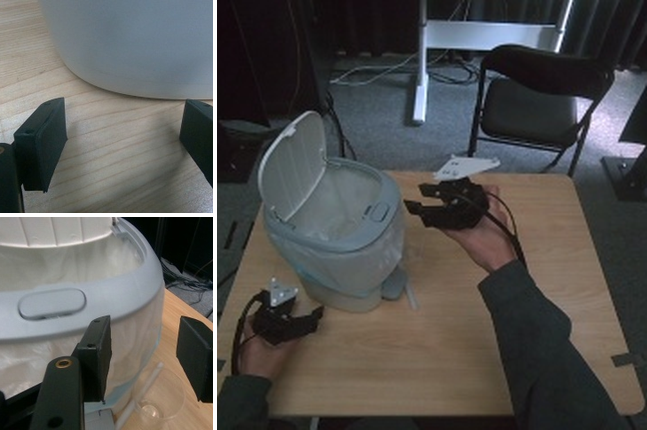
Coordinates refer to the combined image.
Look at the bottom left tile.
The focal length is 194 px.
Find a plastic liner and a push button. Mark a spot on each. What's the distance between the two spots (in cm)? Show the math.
Plastic liner: at (49, 355), depth ≈ 12.5 cm
Push button: at (52, 302), depth ≈ 12.2 cm
Offset in the image plane ≈ 3.4 cm
Depth offset = 12.5 - 12.2 = 0.3 cm
Total distance = √(offset in the image plane² + depth offset²) = √(3.4² + 0.3²) = 3.4 cm
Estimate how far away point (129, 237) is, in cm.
21.9
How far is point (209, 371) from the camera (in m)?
0.073
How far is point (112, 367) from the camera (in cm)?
15.0
